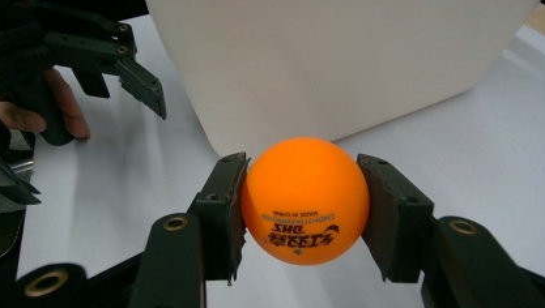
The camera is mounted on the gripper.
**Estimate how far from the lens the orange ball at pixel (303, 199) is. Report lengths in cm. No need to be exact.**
6 cm, roughly.

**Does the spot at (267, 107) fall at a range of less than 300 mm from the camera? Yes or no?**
yes

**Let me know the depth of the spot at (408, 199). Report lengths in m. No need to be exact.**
Maybe 0.07 m.

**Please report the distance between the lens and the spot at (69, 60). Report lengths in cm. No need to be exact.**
18 cm.

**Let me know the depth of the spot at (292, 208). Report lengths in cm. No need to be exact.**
Estimated at 6 cm.

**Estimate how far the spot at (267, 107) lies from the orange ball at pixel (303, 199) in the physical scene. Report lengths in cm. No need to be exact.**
The distance is about 11 cm.

